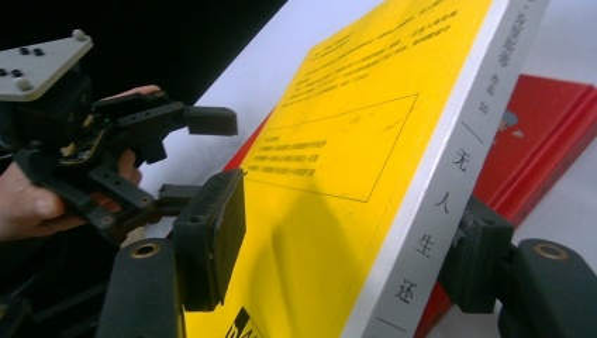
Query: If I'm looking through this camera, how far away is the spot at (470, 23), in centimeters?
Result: 9.0 cm.
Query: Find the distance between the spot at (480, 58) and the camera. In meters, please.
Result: 0.080 m.
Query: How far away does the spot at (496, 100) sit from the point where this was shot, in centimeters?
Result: 8.1 cm.
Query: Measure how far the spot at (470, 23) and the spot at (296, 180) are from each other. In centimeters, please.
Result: 7.4 cm.
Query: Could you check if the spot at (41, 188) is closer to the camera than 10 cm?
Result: No.
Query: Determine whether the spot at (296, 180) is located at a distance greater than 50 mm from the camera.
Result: Yes.
